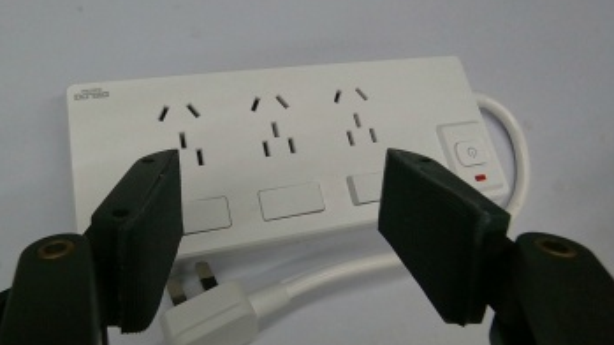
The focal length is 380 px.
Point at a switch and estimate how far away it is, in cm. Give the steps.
Pixel: (291, 201)
Edge pixels: (260, 206), (321, 195)
Apparent span = sqrt((321 - 260)^2 + (206 - 195)^2) = 62 px
True span: about 2.9 cm
Depth = focal length * true span / apparent span = 380 * 2.9 / 62 = 17.8 cm
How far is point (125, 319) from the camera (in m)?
0.074
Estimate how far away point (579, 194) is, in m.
0.237
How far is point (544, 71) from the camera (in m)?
0.261
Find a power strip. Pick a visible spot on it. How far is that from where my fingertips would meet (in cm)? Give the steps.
Where the fingertips would meet: pixel (289, 199), depth: about 11.4 cm
Power strip: pixel (280, 134), depth: about 18.1 cm
Forward = object depth - fingertip depth = 18.1 - 11.4 = 6.7 cm
Right of the fingertips: about 0.2 cm
Down from the fingertips: about -2.6 cm
Straight-line distance = sqrt(forward^2 + right^2 + down^2) = sqrt(6.7^2 + 0.2^2 + (-2.6)^2) = 7.2 cm
